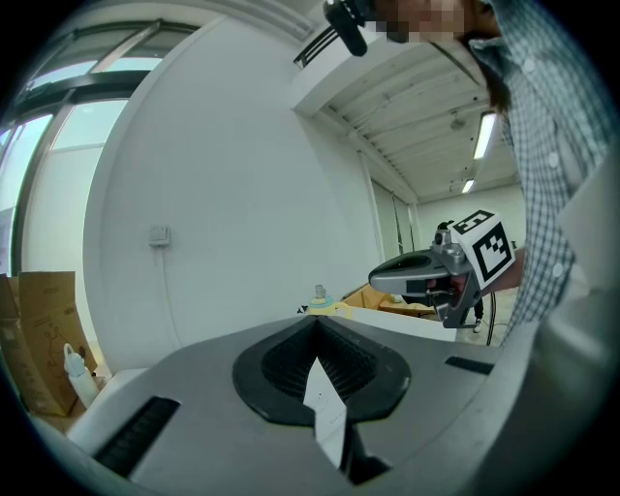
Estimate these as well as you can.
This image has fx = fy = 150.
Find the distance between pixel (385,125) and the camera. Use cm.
138 cm
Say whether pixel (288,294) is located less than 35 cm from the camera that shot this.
no
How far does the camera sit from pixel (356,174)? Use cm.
152 cm
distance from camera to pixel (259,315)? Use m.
0.68 m
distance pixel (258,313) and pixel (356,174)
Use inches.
64 in
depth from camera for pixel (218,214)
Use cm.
60 cm
